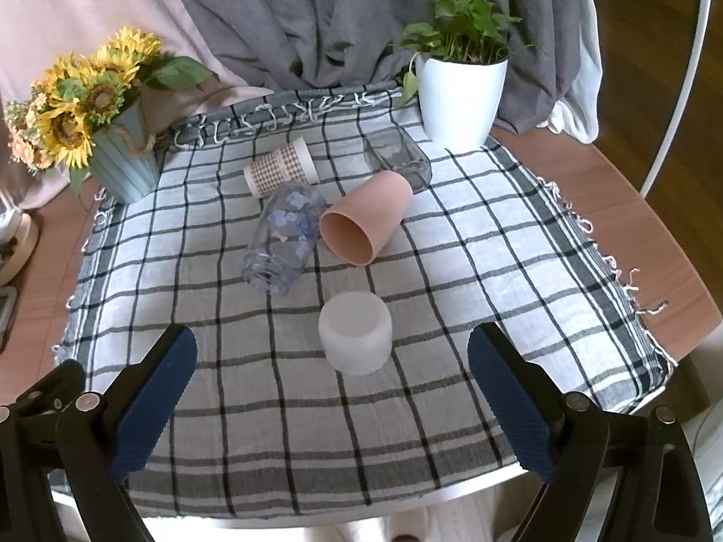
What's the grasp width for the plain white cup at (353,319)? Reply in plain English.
My estimate is 2.4 in.
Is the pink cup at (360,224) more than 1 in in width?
Yes.
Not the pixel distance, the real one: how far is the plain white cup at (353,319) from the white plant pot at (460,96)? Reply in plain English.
Just about 13.5 in.
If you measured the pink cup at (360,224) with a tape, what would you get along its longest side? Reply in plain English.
Around 4.8 in long.
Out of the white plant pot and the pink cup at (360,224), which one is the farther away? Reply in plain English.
The white plant pot, by depth.
